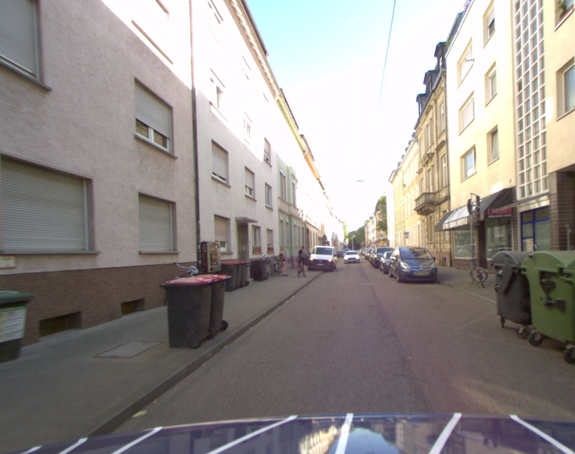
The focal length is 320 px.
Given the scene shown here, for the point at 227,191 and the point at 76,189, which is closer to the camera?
the point at 76,189

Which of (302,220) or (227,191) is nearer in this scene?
(227,191)

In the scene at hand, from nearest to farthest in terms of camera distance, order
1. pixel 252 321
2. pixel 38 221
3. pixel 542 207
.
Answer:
pixel 38 221 → pixel 252 321 → pixel 542 207

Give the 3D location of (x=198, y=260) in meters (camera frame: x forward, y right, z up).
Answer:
(10.89, -2.69, -1.10)

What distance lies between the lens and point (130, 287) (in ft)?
26.2

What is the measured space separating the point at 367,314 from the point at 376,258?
55.3 ft

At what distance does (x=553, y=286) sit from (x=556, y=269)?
27 cm

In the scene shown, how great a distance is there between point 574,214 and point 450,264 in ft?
37.1

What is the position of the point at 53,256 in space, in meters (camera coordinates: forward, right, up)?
(6.45, -3.93, -0.56)

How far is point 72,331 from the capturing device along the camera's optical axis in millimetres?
6580

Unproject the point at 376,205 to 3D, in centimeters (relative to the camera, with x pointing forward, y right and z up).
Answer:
(6319, 1848, 444)

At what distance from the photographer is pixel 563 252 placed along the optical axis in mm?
8327

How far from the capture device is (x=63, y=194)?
6.82 metres

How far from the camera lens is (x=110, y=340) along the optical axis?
6418 millimetres

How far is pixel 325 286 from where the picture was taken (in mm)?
14316

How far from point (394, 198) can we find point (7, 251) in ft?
161

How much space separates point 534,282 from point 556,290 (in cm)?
37

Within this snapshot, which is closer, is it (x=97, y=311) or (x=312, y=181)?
(x=97, y=311)

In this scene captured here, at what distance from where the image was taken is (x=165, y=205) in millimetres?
9655

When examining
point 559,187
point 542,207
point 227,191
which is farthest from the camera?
point 227,191

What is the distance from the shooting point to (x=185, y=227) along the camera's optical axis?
10510 mm

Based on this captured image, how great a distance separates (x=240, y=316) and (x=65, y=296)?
3340 millimetres

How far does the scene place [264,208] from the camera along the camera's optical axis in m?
19.1
